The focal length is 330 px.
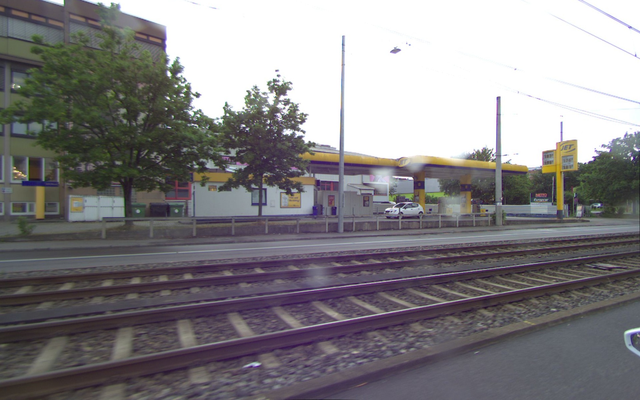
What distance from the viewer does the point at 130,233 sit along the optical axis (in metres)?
16.0

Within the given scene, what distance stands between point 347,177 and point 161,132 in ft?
134

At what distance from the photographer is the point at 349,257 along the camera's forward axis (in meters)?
9.51

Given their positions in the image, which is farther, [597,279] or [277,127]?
[277,127]

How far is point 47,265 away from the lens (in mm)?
8252

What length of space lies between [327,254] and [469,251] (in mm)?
5247

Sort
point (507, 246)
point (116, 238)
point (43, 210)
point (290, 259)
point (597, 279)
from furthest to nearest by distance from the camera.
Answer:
1. point (43, 210)
2. point (116, 238)
3. point (507, 246)
4. point (290, 259)
5. point (597, 279)

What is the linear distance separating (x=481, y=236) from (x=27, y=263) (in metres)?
17.6

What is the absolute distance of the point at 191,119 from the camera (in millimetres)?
16443

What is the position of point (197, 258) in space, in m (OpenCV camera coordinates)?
(-3.29, 1.42, 8.67)

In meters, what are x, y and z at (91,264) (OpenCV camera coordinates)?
(-5.36, 1.38, 7.62)

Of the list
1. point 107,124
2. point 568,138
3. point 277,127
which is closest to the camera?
point 107,124

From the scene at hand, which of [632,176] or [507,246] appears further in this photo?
[632,176]

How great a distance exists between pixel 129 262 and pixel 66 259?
270cm

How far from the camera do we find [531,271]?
25.6 feet

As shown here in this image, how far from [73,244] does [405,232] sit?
1706cm

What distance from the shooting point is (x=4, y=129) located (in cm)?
2398

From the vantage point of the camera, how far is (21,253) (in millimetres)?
10649

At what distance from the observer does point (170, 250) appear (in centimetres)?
1164

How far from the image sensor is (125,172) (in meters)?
14.8

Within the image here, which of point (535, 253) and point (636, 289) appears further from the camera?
point (535, 253)

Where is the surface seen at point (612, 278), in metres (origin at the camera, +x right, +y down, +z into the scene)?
(6.09, 1.54, 6.90)

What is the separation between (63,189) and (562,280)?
3008cm
